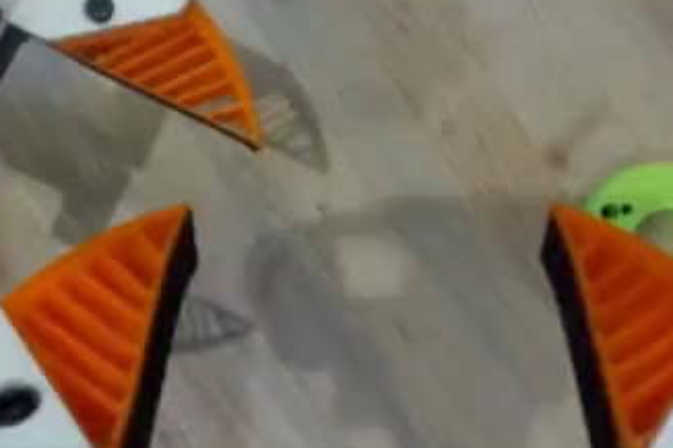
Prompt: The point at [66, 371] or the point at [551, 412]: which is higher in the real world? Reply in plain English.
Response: It's the point at [66, 371].

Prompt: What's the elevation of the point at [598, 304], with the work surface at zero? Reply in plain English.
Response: Its height is 31.8 centimetres.

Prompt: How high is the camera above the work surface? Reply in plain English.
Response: It's 43.4 centimetres up.

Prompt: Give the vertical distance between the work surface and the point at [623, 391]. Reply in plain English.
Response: Its height is 33.3 centimetres.

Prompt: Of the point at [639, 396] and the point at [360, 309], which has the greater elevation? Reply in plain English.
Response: It's the point at [639, 396].

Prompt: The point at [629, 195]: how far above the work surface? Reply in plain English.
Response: Its height is 2.0 centimetres.

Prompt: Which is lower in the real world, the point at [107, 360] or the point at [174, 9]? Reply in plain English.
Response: The point at [174, 9] is lower.

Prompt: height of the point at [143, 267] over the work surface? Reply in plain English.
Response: Its height is 31.2 centimetres.

